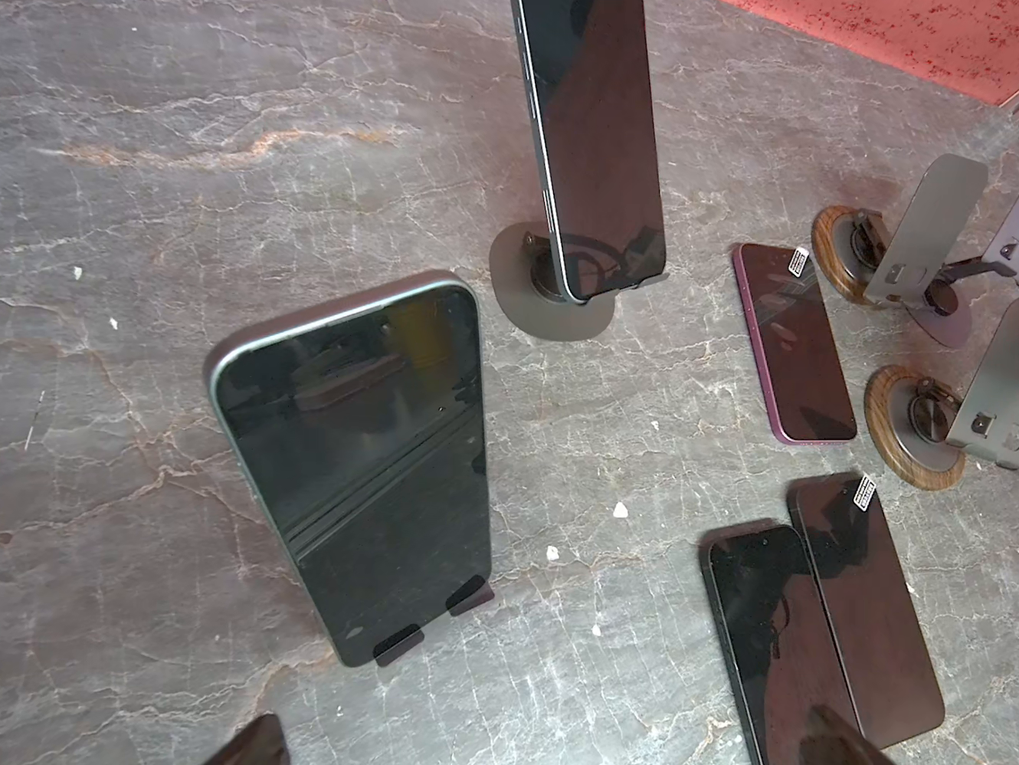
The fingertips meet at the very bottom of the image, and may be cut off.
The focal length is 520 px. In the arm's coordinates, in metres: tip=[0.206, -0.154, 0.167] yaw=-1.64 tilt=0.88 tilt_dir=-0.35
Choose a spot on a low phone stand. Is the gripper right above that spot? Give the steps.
Low phone stand: pixel (929, 425)
Going straight down, the gripper lands at: (425, 692)
Error right in the picture ≈ 0.360 m
Error up in the picture ≈ 0.163 m
Picture right, in the arm's axes = (cos(yaw), sin(yaw)) = (cos(-1.64), sin(-1.64)) = (-0.069, -0.998)
Picture up, in the arm's axes = (-sin(yaw), cos(yaw)) = (0.998, -0.069)
Move = error right × picture right + error up × picture up = 0.360 × (-0.069, -0.998) + 0.163 × (0.998, -0.069) = (0.138, -0.371) m
Goal = tip + move = (0.206, -0.154) + (0.138, -0.371) = (0.344, -0.525) m
Length of the move = √(0.138² + (-0.371)²) = 0.396 m
Lined up (within 0.02 m)? 0.396 ≥ 0.02, so no
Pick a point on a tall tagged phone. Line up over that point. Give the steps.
Tall tagged phone: pixel (582, 27)
Going straight down, the gripper lands at: (425, 692)
Error right in the picture ≈ 0.035 m
Error up in the picture ≈ 0.262 m
Picture right, in the arm's axes = (cos(yaw), sin(yaw)) = (cos(-1.64), sin(-1.64)) = (-0.069, -0.998)
Picture up, in the arm's axes = (-sin(yaw), cos(yaw)) = (0.998, -0.069)
Move = error right × picture right + error up × picture up = 0.035 × (-0.069, -0.998) + 0.262 × (0.998, -0.069) = (0.259, -0.053) m
Goal = tip + move = (0.206, -0.154) + (0.259, -0.053) = (0.465, -0.207) m
Length of the move = √(0.259² + (-0.053)²) = 0.264 m
Lined up before moving (within 0.02 m)? 0.264 ≥ 0.02, so no
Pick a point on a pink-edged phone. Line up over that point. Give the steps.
Pink-edged phone: pixel (807, 400)
Going straight down, the gripper lands at: (425, 692)
Error right in the picture ≈ 0.248 m
Error up in the picture ≈ 0.169 m
Picture right, in the arm's axes = (cos(yaw), sin(yaw)) = (cos(-1.64), sin(-1.64)) = (-0.069, -0.998)
Picture up, in the arm's axes = (-sin(yaw), cos(yaw)) = (0.998, -0.069)
Move = error right × picture right + error up × picture up = 0.248 × (-0.069, -0.998) + 0.169 × (0.998, -0.069) = (0.152, -0.259) m
Goal = tip + move = (0.206, -0.154) + (0.152, -0.259) = (0.358, -0.413) m
Length of the move = √(0.152² + (-0.259)²) = 0.300 m
Lined up before moving (within 0.02 m)? 0.300 ≥ 0.02, so no
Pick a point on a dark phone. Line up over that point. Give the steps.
Dark phone: pixel (776, 640)
Going straight down, the gripper lands at: (425, 692)
Error right in the picture ≈ 0.195 m
Error up in the picture ≈ 0.022 m
Picture right, in the arm's axes = (cos(yaw), sin(yaw)) = (cos(-1.64), sin(-1.64)) = (-0.069, -0.998)
Picture up, in the arm's axes = (-sin(yaw), cos(yaw)) = (0.998, -0.069)
Move = error right × picture right + error up × picture up = 0.195 × (-0.069, -0.998) + 0.022 × (0.998, -0.069) = (0.009, -0.196) m
Goal = tip + move = (0.206, -0.154) + (0.009, -0.196) = (0.215, -0.350) m
Length of the move = √(0.009² + (-0.196)²) = 0.196 m
Lined up before moving (within 0.02 m)? 0.196 ≥ 0.02, so no
